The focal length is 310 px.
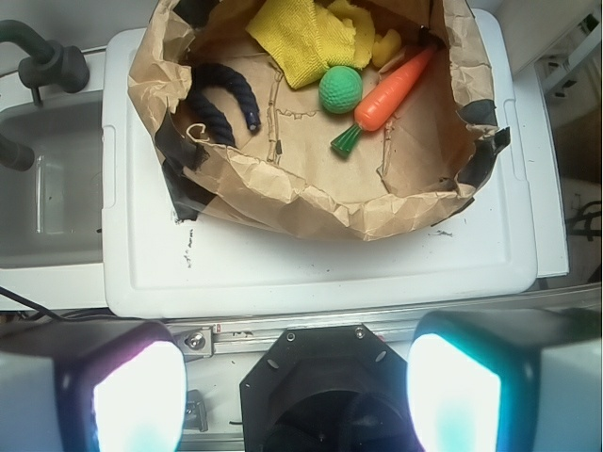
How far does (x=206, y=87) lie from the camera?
11.28 inches

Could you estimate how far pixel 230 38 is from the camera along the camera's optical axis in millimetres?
288

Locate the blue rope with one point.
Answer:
(245,95)

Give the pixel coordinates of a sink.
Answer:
(48, 187)

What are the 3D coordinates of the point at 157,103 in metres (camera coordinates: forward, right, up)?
(0.187, -0.079, 0.079)

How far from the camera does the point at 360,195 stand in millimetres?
277

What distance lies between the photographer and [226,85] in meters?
0.281

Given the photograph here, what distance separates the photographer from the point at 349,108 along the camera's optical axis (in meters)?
0.272

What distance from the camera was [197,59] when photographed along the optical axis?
0.290m

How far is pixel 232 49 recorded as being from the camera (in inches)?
11.39

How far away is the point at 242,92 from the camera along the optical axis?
0.913 feet
